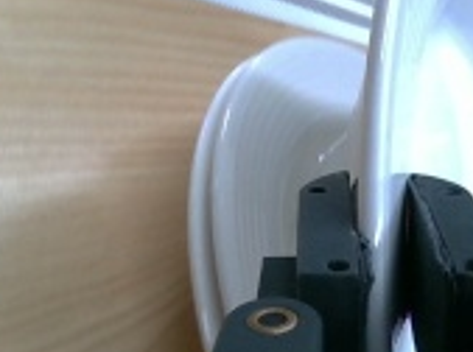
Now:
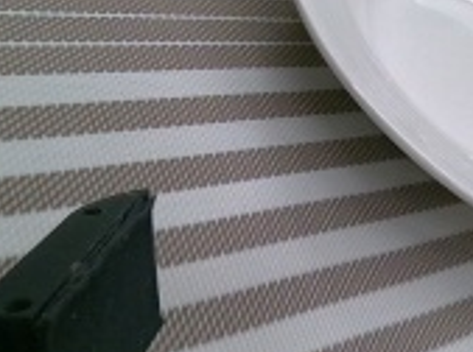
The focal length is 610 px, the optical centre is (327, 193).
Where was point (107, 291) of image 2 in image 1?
on the gripper
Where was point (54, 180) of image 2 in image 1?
out of view
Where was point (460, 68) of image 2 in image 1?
out of view
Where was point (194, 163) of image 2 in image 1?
out of view
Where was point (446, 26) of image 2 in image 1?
out of view
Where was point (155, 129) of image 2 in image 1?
out of view
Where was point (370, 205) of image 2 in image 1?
out of view
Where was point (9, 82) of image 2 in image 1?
out of view
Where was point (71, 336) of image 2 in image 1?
on the gripper
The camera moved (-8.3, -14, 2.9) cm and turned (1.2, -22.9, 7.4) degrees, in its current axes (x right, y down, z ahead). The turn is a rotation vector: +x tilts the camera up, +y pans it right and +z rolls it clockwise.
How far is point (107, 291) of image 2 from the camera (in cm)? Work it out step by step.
Match in image 1: it moves with the camera, so can't triangulate
Estimated depth ≈ 8.0 cm
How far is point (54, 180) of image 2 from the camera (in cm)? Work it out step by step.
Match in image 1: out of view, so can't triangulate
Estimated depth ≈ 16.1 cm
